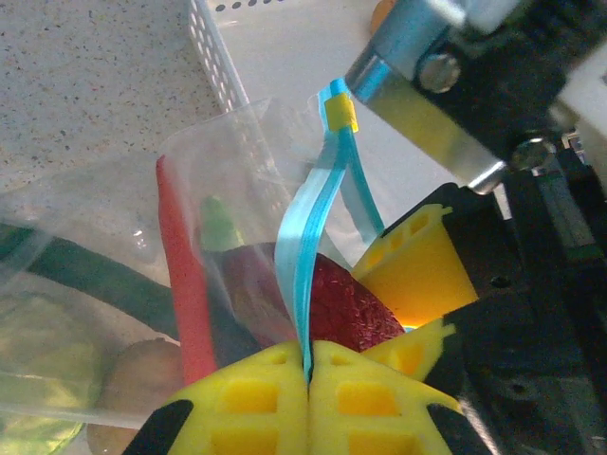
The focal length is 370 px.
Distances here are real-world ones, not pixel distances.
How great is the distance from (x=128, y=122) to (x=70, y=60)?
0.208ft

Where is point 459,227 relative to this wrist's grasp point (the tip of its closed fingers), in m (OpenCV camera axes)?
(0.052, -0.034, 0.032)

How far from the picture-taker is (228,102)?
0.303 metres

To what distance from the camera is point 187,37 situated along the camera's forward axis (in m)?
0.317

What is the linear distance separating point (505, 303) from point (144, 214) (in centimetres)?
26.3

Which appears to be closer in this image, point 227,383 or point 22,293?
point 227,383

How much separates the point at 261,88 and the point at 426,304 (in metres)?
0.254

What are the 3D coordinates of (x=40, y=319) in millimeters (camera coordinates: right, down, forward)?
(-168, 60, 234)

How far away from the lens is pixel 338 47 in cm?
36.1

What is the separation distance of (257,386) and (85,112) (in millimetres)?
289

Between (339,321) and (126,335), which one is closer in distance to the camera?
(339,321)

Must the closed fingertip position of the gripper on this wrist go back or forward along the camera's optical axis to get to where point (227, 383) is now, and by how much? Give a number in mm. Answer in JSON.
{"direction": "back", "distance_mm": 23}

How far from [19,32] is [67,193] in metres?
0.128

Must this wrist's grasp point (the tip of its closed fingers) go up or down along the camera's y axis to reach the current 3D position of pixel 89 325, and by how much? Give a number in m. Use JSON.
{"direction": "down", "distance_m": 0.033}

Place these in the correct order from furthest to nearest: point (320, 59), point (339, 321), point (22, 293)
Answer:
point (320, 59) > point (22, 293) > point (339, 321)

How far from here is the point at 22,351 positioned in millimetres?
219

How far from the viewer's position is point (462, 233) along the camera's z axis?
0.126 metres

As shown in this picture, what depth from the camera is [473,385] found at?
0.077m

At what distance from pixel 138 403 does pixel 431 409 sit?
23.5cm

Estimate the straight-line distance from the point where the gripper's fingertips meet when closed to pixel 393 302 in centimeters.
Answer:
6.8

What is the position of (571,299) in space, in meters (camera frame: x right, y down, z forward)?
(0.057, 0.015, 0.078)

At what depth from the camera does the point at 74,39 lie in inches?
11.27

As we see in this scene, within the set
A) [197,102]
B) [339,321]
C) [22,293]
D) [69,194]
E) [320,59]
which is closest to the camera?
[339,321]

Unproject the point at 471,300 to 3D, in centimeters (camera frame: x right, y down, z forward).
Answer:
(6.4, 2.8, 14.0)

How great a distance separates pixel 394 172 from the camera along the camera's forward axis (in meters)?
0.362

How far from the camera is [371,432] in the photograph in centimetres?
5.8

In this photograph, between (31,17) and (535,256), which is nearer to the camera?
(535,256)
